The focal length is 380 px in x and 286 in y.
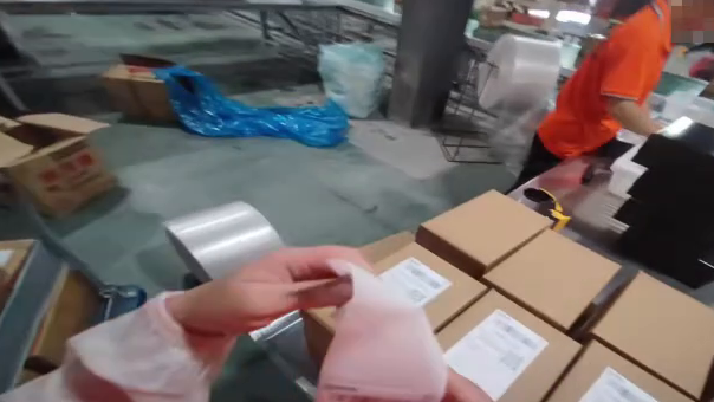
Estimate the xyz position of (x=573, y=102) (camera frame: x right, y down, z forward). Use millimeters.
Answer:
(718, -434, 1157)

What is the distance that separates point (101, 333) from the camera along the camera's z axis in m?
0.260

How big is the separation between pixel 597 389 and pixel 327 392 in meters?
0.319

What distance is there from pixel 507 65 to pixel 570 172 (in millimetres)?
953

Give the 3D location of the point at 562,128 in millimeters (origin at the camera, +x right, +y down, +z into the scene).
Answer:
(712, -333, 1211)

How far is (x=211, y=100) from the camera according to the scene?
2.793m

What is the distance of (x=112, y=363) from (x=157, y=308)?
4.2 cm

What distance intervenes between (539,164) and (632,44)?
2.089ft

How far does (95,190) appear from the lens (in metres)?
2.063

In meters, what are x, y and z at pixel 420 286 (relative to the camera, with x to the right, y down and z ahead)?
(0.082, 0.147, 0.469)

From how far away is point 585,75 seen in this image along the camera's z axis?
3.658 ft

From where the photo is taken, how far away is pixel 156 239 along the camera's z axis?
1.656 m

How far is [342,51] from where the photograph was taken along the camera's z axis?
282.7cm

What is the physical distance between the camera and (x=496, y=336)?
0.409m

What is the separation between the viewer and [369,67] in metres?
2.790

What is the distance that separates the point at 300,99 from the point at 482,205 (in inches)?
132.35

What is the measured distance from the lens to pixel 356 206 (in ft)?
6.717
